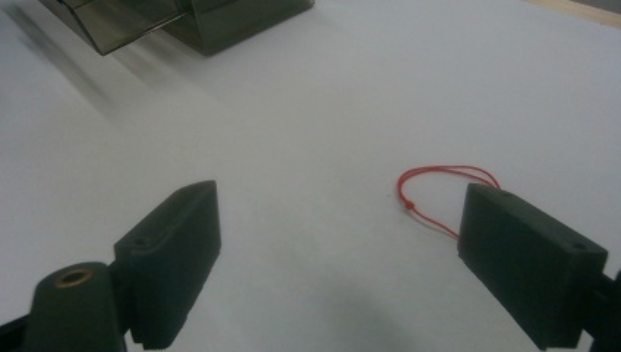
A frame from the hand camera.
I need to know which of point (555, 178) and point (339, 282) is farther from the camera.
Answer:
point (555, 178)
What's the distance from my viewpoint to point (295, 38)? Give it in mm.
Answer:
282 mm
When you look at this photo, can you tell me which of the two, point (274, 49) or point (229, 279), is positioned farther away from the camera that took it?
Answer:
point (274, 49)
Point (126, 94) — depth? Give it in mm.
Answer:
233 mm
